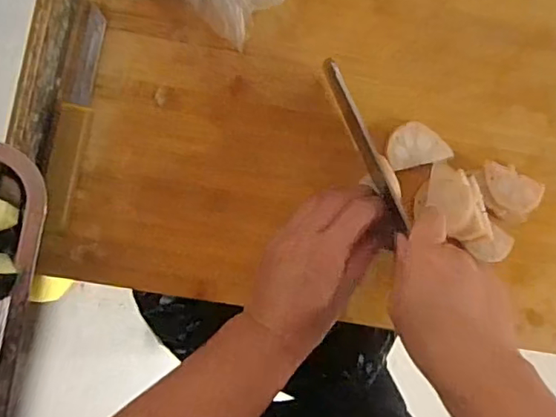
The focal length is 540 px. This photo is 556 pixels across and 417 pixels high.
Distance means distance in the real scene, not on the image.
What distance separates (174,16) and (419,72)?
0.209m

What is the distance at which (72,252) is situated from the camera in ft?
1.422

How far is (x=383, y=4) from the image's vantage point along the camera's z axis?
1.434ft

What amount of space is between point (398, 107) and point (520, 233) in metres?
0.147

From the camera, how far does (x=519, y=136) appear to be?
444 millimetres

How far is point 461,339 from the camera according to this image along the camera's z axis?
13.09 inches

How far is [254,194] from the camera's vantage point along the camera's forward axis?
0.452 m

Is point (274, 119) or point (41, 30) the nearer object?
point (41, 30)

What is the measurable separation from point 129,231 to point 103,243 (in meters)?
0.021

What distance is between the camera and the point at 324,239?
14.72 inches

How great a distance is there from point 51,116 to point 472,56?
34.8 cm

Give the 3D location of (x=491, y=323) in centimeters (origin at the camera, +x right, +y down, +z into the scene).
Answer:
(13.4, 7.0, 34.2)

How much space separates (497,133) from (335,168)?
0.144 m

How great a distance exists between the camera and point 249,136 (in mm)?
445

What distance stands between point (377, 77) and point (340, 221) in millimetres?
143

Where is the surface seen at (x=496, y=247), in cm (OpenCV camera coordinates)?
(18.0, 3.0, 43.9)

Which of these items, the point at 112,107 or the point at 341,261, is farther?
the point at 112,107

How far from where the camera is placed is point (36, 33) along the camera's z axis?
14.07 inches

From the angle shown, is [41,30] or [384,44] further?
[384,44]

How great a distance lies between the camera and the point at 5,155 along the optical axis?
0.347m

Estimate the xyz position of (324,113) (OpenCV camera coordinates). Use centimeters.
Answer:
(3.9, -8.1, 44.1)
